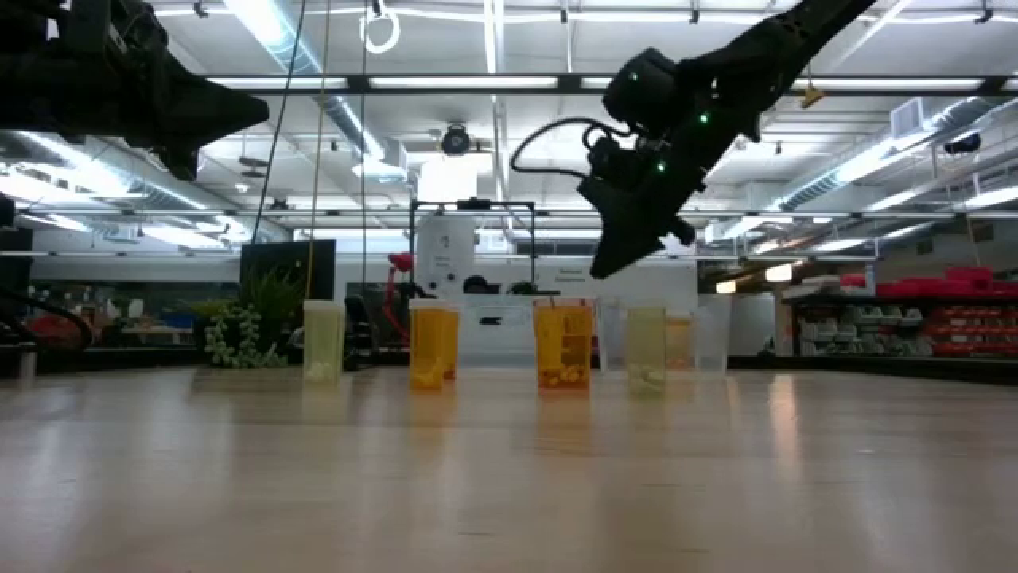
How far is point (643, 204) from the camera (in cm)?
52.0
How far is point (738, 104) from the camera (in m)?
0.508
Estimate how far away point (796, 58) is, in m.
0.467
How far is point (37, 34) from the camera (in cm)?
39.7
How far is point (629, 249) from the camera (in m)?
0.533
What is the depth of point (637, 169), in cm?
53.0
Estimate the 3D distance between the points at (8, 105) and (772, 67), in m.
0.601
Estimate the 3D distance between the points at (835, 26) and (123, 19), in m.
0.581
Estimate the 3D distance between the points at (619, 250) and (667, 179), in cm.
8.4
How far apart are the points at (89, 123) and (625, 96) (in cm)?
45.9
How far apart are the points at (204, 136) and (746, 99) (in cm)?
48.4
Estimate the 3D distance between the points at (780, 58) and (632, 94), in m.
0.132
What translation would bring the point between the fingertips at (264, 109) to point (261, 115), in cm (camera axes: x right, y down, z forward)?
-0.3, 0.5, 0.2
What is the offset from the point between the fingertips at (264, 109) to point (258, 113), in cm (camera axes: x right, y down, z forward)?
-0.2, 0.6, -0.6
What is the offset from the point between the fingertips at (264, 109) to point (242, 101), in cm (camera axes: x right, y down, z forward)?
-1.1, -0.1, -1.5
